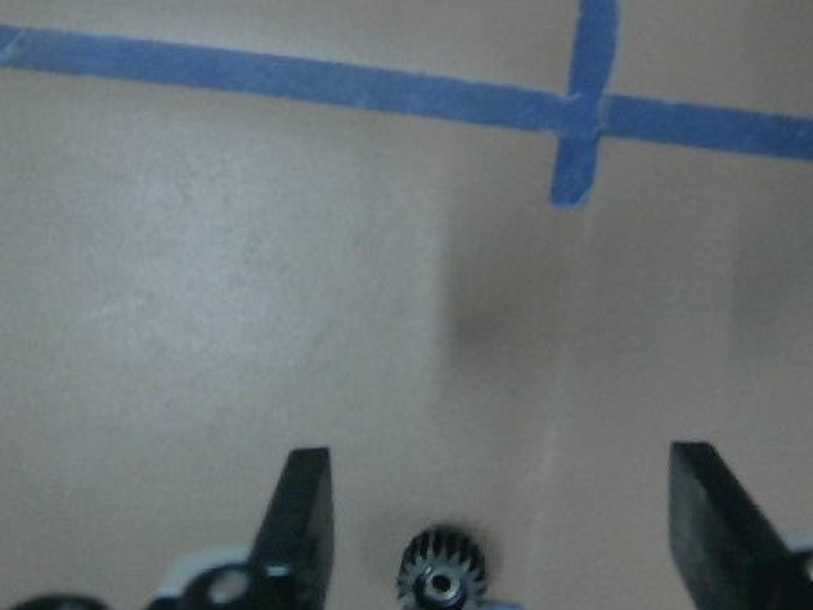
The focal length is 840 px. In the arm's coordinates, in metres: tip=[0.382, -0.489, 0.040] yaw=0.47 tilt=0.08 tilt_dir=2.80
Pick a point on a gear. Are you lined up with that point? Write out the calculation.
Gear: at (442, 563)
Spot straight below the gripper: (495, 407)
Error right in the image ≈ -0.013 m
Error up in the image ≈ -0.037 m
Image right, in the arm's axes = (cos(yaw), sin(yaw)) = (cos(0.47), sin(0.47)) = (0.892, 0.453)
Image up, in the arm's axes = (-sin(yaw), cos(yaw)) = (-0.453, 0.892)
Move = error right * image right + error up * image up = -0.013 * (0.892, 0.453) + (-0.037) * (-0.453, 0.892) = (0.005, -0.039) m
Goal = tip + move = (0.382, -0.489) + (0.005, -0.039) = (0.387, -0.528) m
Length of the move = sqrt(0.005^2 + (-0.039)^2) = 0.039 m
Lined up (within 0.02 m)? 0.039 >= 0.02, so no
